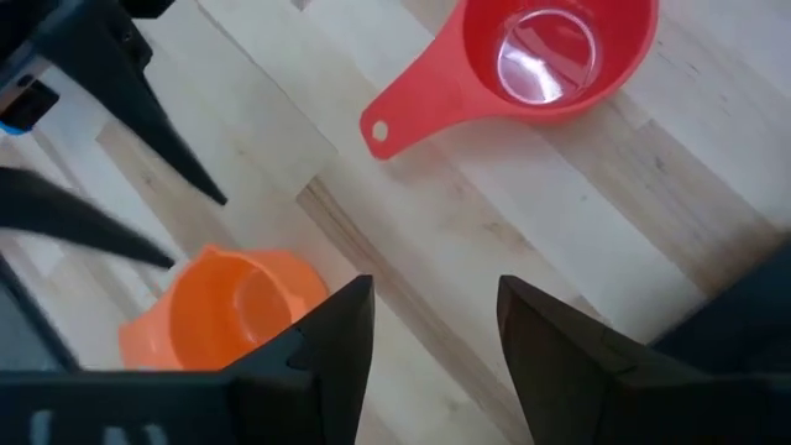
Which way should you move, and how far in each direction, so you point directly at the red cup seen at column 525, row 59, in centimetres? Round it. Answer in a sentence. Getting the TCP in line with the red cup seen at column 525, row 59 takes 6 cm right and 6 cm up.
Which way should you move, and how far in each direction, so you point directly at the orange cup seen at column 240, row 296, in centimetres? Round it. Answer in a sentence. Getting the TCP in line with the orange cup seen at column 240, row 296 takes 12 cm left and 8 cm down.
Robot, how far forward along the gripper's pointing direction is the orange cup seen at column 240, row 296 from your fingertips, in centimetres? Round it. Answer in a sentence. Along the tool axis, the orange cup seen at column 240, row 296 sits beyond the tool tip by 14 cm.
How far must I push the gripper forward so the fingertips line up with the red cup seen at column 525, row 59, in centimetres? Round it. Answer in a sentence. The remaining forward travel before the fingers are even with the red cup seen at column 525, row 59 is 14 cm.
